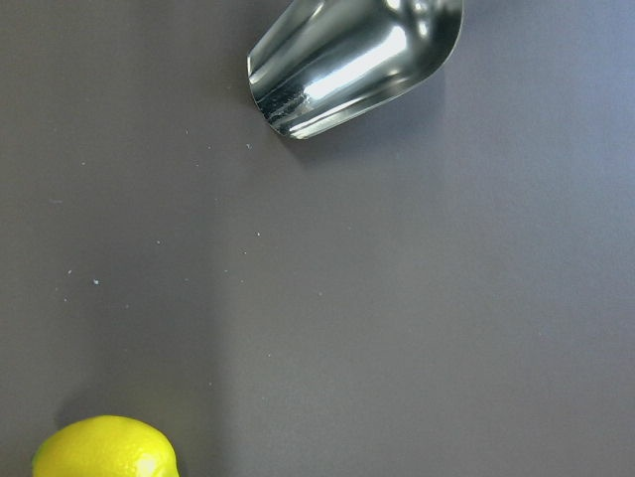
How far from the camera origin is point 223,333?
325 mm

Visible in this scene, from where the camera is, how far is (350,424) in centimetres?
33.0

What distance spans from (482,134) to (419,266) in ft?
0.347

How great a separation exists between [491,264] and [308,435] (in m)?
0.180

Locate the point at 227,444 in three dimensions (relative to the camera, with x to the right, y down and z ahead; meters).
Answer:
(-0.065, 0.148, 0.327)

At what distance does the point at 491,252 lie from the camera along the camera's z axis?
33.2 cm

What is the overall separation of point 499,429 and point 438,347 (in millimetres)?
76

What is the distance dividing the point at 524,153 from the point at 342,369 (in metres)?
0.203

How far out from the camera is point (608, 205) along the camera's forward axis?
0.335m

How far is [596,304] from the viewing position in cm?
33.5

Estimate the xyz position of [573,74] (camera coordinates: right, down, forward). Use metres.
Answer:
(0.186, -0.119, 0.333)

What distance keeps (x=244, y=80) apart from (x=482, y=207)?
19.3 cm

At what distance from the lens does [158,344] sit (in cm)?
32.4

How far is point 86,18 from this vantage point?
32.0cm

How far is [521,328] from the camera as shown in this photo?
1.094 feet

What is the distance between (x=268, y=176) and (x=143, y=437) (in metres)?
0.187

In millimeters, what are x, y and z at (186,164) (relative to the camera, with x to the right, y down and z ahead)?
(-93, -51, 323)

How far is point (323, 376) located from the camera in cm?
32.8
